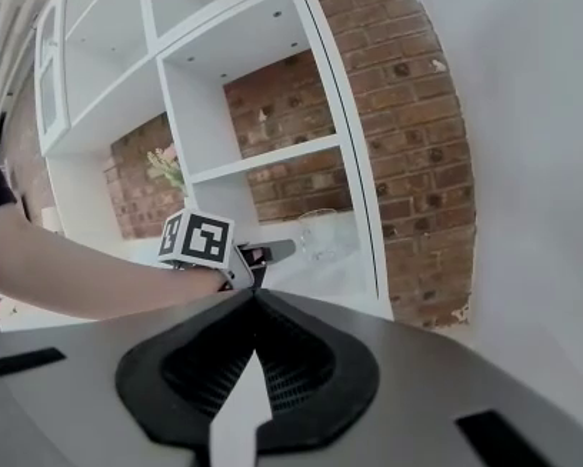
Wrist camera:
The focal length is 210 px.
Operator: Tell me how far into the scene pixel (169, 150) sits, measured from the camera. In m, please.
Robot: 0.460 m.
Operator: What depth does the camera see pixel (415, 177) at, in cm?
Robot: 54.8 cm.
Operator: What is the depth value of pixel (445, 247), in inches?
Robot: 23.6 in.
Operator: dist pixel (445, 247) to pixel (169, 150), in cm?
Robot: 81.6 cm.
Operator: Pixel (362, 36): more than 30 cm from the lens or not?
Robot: Yes.
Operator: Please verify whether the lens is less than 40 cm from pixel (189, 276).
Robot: Yes.
